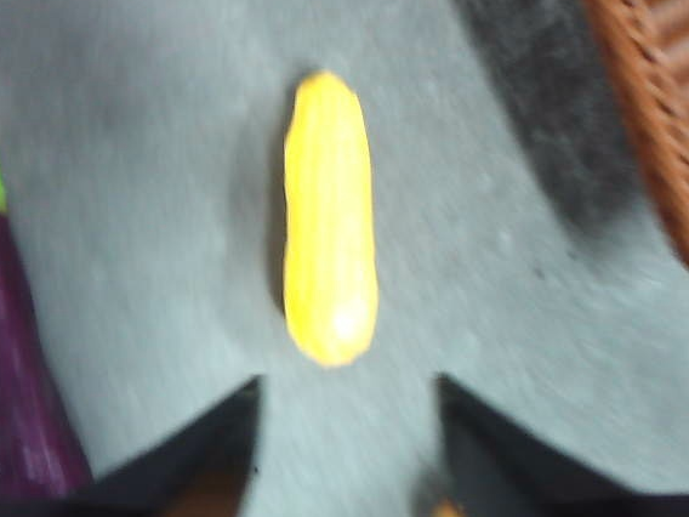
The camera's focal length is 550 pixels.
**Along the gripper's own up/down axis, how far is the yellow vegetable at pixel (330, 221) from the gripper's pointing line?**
Up: 11 mm.

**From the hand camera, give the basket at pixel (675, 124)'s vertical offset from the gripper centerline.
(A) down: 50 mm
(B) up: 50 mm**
(B)

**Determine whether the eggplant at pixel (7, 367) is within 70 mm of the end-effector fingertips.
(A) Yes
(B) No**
(B)

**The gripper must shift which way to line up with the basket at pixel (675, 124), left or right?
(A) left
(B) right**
(B)

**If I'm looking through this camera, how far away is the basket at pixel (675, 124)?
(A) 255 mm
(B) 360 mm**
(A)

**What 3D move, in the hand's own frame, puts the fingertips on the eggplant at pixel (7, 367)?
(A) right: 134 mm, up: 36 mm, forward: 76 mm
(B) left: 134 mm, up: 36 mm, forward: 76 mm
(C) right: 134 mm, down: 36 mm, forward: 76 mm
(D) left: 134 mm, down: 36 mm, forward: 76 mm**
(D)

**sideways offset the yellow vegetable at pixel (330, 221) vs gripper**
Left: 9 mm.

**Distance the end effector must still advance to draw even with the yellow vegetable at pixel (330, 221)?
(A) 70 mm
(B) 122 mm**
(B)

